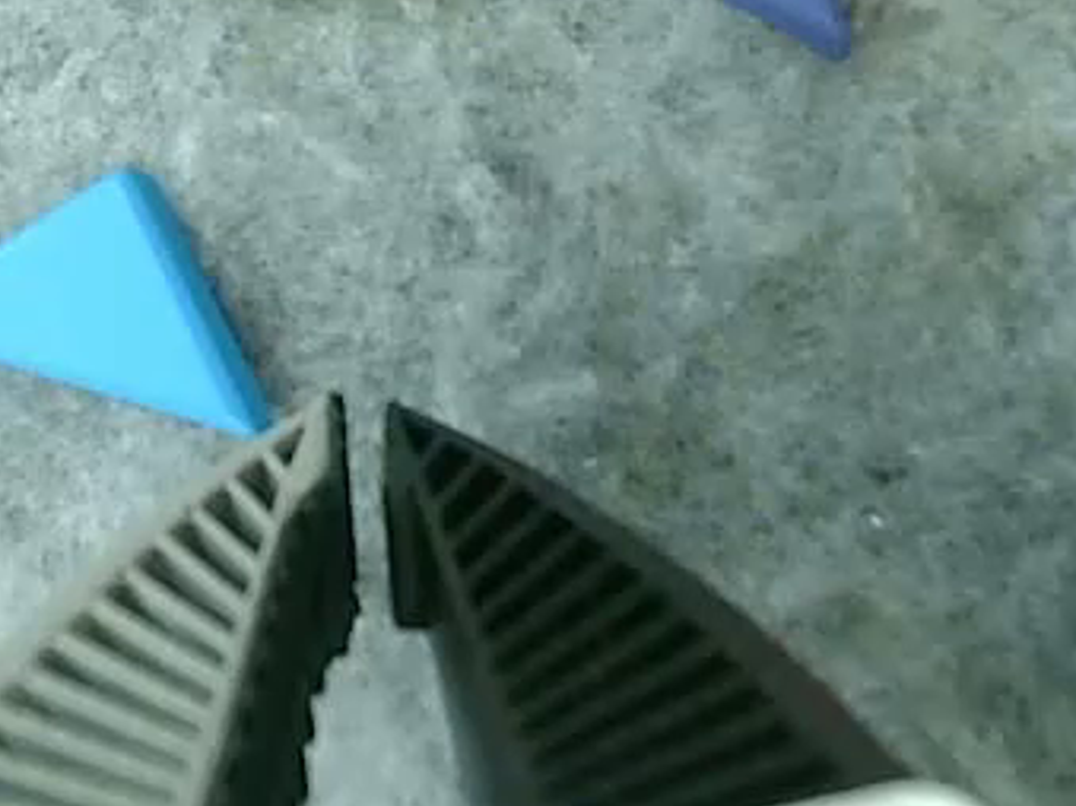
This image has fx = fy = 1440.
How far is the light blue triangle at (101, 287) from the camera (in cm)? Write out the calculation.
True size ≈ 2.4 cm
Opposite edges: (73, 384), (137, 168)
Size in the image = √((137 − 73)² + (384 − 168)²) = 225 px
Depth = focal length × true size / size in the image = 1440 × 2.4 / 225 = 15.4 cm
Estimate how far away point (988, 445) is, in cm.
14.0
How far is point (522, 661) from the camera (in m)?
0.095
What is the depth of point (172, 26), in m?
0.165
